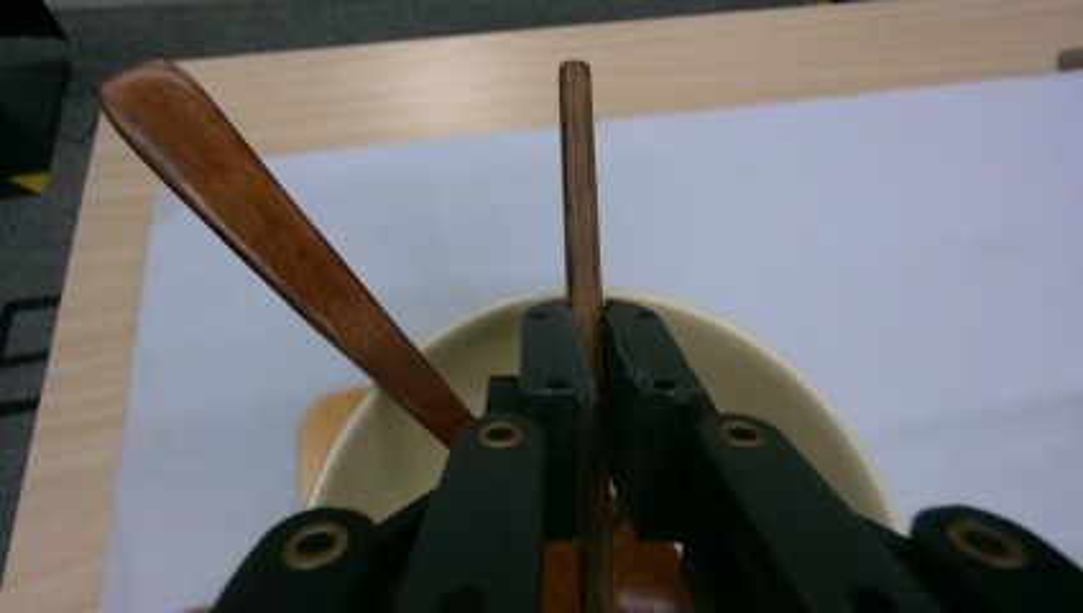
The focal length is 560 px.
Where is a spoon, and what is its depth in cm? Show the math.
Position in the image: (164, 113)
Edge pixels: (260, 277), (316, 228)
Apparent size = √((316 − 260)² + (277 − 228)²) = 74 px
Real size ≈ 1.4 cm
Distance = focal length × real size / apparent size = 560 × 1.4 / 74 = 10.6 cm
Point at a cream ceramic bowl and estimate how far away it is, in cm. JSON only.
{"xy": [384, 463], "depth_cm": 12.6}
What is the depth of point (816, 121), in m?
0.266
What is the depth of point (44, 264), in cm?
92.9
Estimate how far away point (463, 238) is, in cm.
22.2
